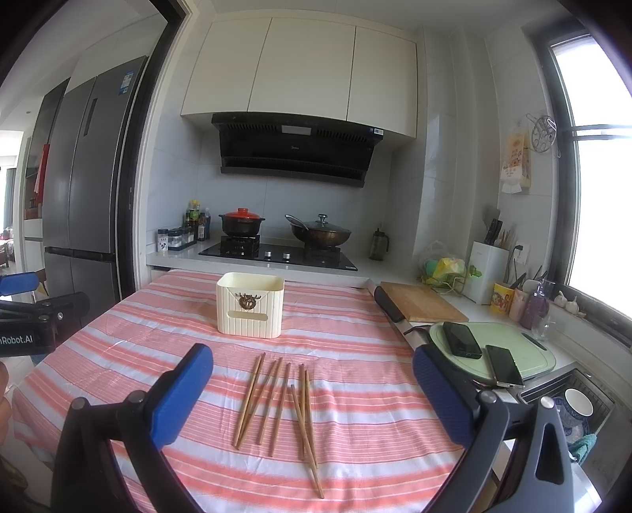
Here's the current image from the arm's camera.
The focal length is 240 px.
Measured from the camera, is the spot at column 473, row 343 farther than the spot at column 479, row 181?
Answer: Nope
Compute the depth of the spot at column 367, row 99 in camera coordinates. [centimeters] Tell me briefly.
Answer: It's roughly 98.9 cm from the lens.
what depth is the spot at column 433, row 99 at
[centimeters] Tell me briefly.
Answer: Looks like 88.6 cm.
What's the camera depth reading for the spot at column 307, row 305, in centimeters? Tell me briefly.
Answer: About 79.5 cm from the camera.
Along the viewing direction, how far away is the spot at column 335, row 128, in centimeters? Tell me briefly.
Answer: 104.0 cm.
